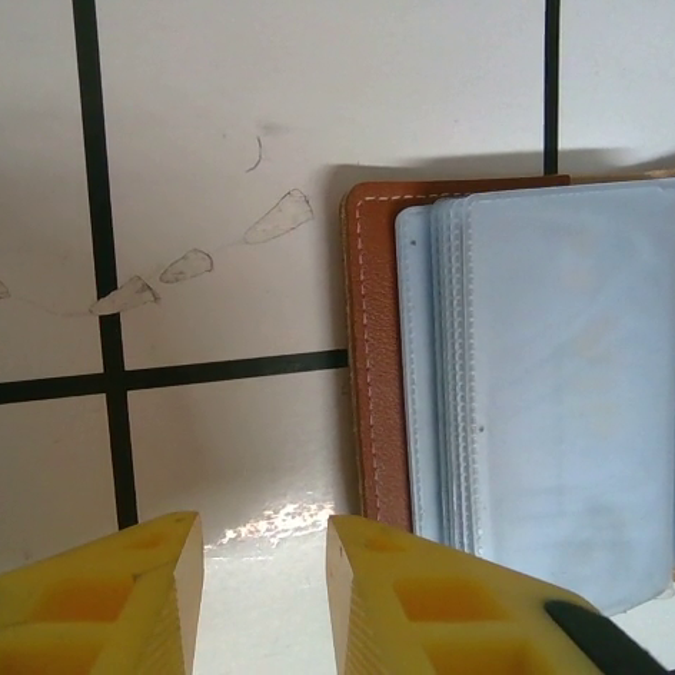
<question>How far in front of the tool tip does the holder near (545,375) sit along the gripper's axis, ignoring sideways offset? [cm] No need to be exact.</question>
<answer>Roughly 3cm</answer>
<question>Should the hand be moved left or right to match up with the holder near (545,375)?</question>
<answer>Right</answer>
